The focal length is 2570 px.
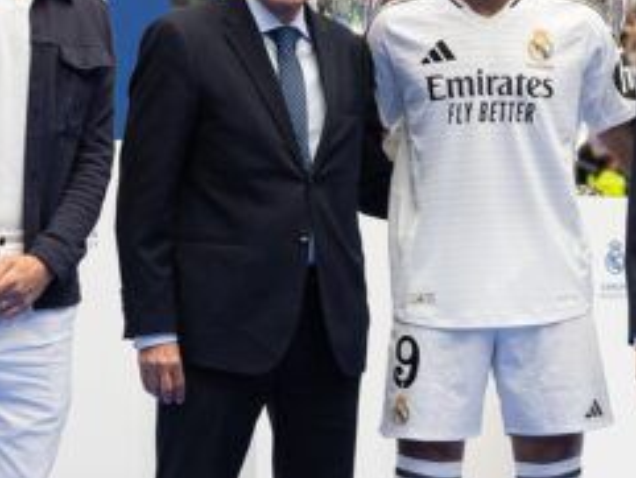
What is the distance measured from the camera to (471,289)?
185 inches

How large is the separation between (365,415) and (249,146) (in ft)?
4.40

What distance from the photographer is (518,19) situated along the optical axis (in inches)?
188

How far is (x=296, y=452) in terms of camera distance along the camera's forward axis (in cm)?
467

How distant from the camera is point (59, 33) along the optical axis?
448cm

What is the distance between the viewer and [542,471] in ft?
15.7

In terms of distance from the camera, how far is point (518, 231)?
4.69 metres

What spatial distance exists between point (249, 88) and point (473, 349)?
0.64 meters

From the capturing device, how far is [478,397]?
4.73 m

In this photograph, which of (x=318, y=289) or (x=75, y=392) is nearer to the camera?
(x=318, y=289)

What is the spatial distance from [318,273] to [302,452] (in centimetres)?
34

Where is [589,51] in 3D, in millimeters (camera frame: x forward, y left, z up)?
(4838, -511, 352)

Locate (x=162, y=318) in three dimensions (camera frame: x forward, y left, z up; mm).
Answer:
(4491, 273, -139)

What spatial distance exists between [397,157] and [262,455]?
1.00m

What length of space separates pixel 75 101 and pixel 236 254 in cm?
39

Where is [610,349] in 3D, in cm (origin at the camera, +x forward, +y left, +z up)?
(598, -68, -26)

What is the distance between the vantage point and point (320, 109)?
4.66 metres

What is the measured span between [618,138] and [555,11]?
0.33 meters

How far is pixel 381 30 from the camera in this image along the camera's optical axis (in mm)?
4810
